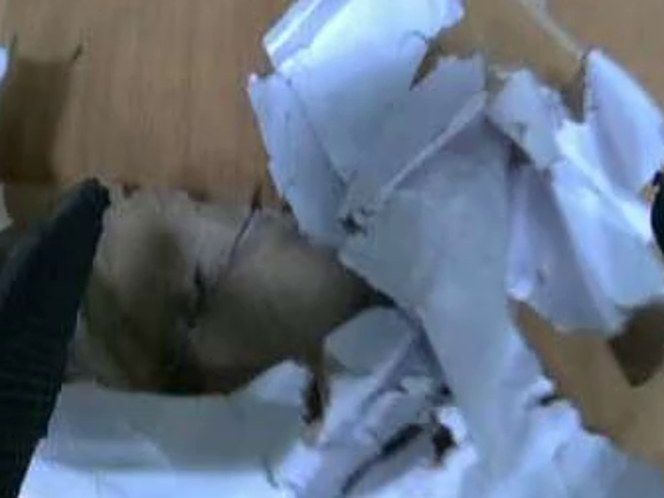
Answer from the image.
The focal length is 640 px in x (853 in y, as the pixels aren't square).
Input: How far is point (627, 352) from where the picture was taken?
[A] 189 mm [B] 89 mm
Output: [A]
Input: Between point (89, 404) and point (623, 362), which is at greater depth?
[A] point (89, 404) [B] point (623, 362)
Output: [B]
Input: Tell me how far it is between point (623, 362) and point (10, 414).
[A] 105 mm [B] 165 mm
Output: [B]
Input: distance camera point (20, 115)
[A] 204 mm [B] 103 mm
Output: [A]
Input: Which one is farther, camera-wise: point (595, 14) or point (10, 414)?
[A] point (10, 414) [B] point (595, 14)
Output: [B]
